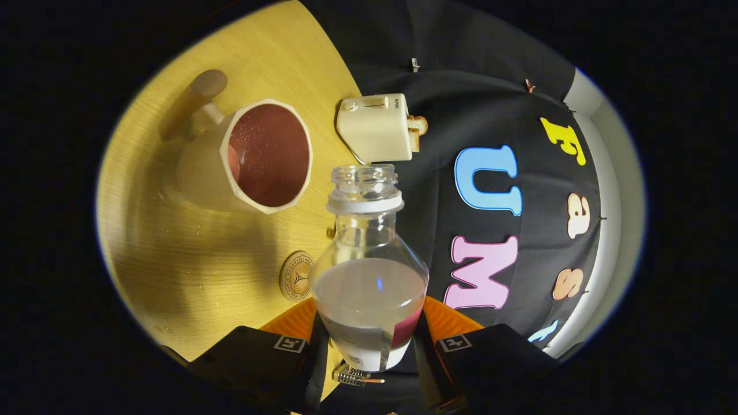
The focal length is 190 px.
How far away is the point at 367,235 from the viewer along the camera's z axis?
8.8cm

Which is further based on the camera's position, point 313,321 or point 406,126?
point 406,126

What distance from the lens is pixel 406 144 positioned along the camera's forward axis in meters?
0.393

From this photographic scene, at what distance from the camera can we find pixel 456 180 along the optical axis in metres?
0.680

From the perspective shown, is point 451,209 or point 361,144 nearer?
point 361,144

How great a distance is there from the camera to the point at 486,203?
2.127 feet

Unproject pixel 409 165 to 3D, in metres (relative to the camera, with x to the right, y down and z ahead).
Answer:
(0.139, -0.229, 0.723)

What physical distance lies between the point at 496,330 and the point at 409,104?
3.213 ft

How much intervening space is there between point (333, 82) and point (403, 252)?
532 millimetres

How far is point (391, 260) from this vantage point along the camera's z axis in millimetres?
89

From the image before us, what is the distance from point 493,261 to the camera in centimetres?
62.3

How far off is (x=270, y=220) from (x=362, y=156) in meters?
0.325

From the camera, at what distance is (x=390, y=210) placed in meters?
0.085

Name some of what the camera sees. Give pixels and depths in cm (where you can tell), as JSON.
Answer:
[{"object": "desk", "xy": [190, 265]}, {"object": "cup", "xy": [253, 155]}, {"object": "uncapped bottle", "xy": [369, 271], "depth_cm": 8.5}]

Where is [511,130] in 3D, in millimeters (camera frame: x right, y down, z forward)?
(656, -466, 638)

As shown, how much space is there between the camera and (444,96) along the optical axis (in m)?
0.715

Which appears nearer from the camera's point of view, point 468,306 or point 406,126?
point 406,126

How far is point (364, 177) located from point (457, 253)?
0.685m
